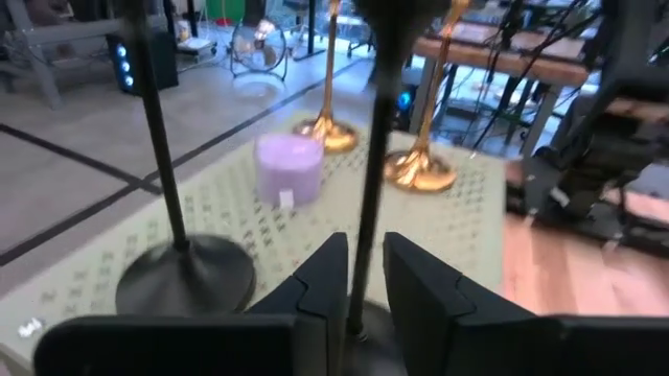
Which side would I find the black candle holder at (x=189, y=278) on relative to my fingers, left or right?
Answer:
Left
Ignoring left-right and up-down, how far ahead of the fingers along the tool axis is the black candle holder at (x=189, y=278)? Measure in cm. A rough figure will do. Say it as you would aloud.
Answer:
Five centimetres
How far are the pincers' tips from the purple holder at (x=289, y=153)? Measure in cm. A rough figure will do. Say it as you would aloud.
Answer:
Fifteen centimetres
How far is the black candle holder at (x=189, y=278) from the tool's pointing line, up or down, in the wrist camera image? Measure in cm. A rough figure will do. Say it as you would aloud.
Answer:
Four centimetres down
